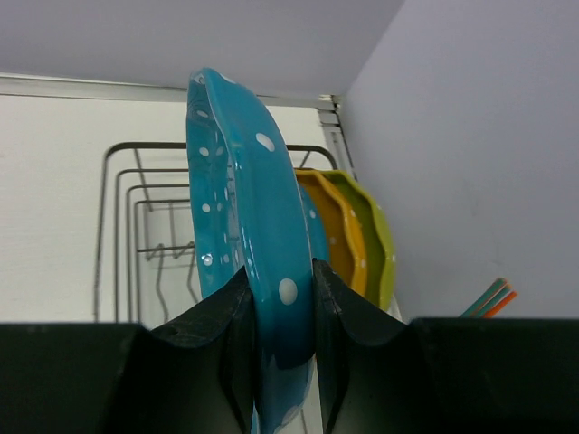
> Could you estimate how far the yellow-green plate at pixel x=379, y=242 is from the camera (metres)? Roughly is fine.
0.30 m.
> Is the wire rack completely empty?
No, it is not.
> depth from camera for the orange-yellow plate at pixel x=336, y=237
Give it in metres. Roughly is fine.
0.30 m.
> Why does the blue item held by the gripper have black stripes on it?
The blue item has white spots rather than black stripes.
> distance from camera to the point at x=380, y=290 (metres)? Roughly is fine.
0.29 m.
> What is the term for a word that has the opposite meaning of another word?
Such a word is called an antonym.
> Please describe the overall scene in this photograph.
A dark gripper holds a blue, white-spotted item upright in front of a metal wire rack. Further colourful items, including orange and yellow-green ones, stand in the rack behind it. The surroundings are pale, with a plain grey surface on the right.
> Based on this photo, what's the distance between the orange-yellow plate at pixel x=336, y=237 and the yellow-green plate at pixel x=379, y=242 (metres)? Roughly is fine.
0.04 m.
